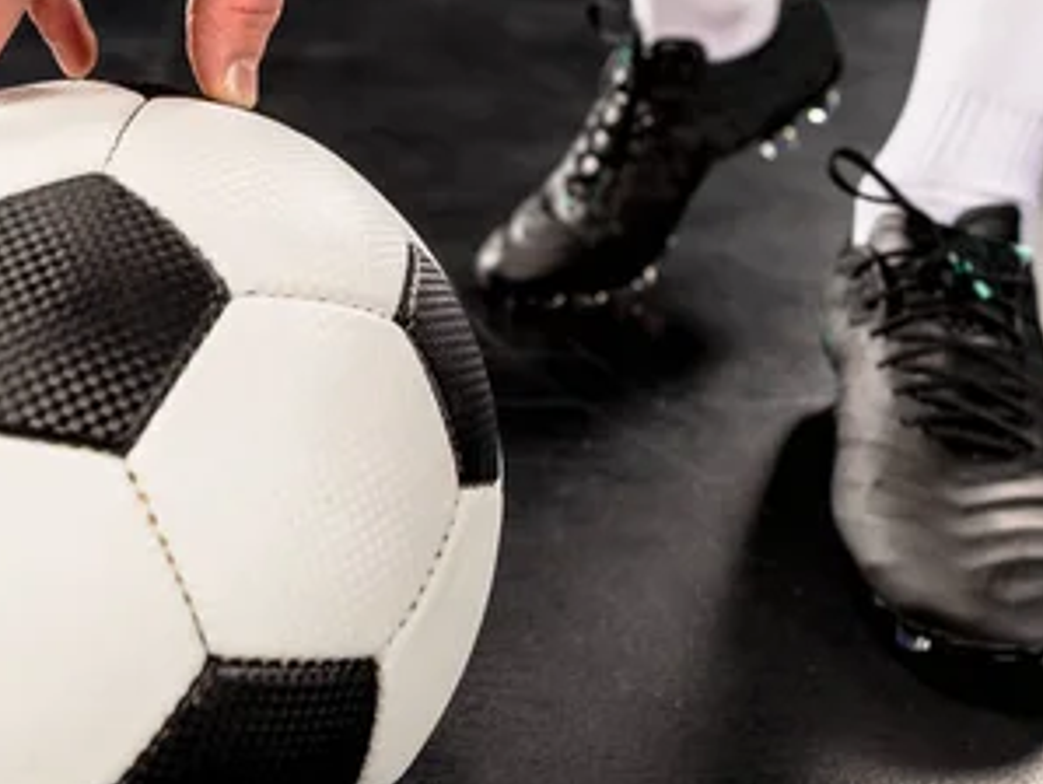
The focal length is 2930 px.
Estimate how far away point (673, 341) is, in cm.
119.8
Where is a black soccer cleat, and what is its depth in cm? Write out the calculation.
Location: (957, 446)
Edge pixels: (866, 159), (1020, 677)
Size in the image = √((1020 − 866)² + (677 − 159)²) = 540 px
True size ≈ 18.5 cm
Depth = focal length × true size / size in the image = 2930 × 18.5 / 540 = 100.4 cm
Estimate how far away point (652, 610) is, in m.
0.962
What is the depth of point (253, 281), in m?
0.750
